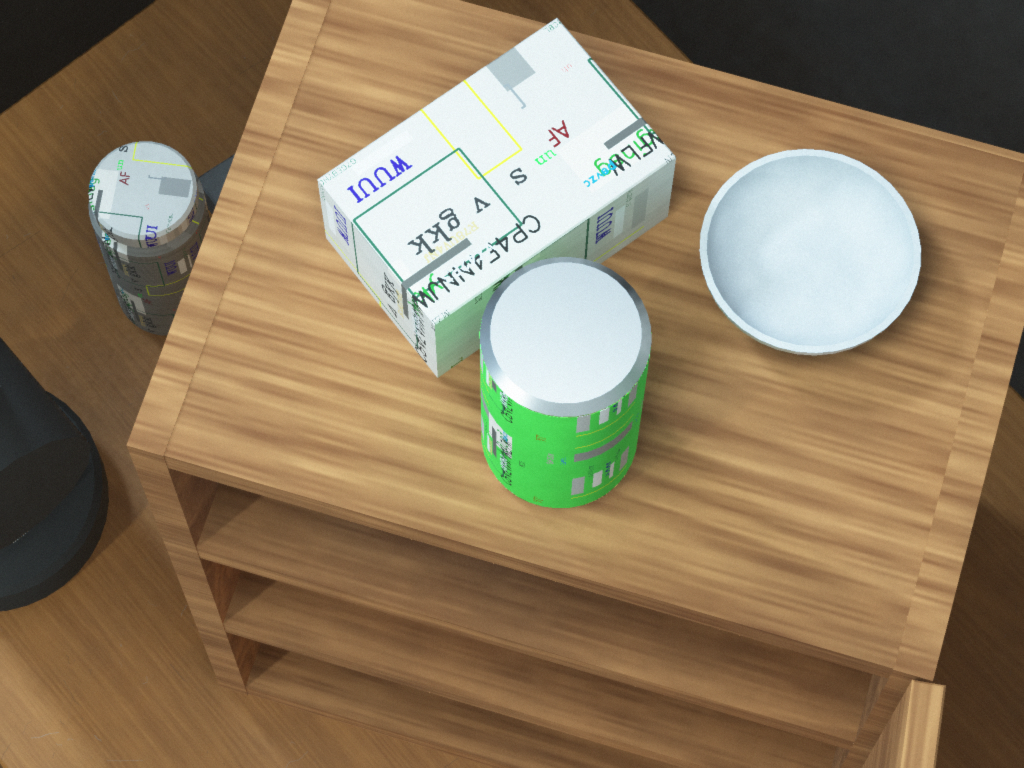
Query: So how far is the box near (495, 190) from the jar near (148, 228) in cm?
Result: 40.5 cm
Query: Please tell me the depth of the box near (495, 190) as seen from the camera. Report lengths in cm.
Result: 113.2 cm
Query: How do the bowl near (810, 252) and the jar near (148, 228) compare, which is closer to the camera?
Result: The bowl
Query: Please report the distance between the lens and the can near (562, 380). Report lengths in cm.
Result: 103.9 cm
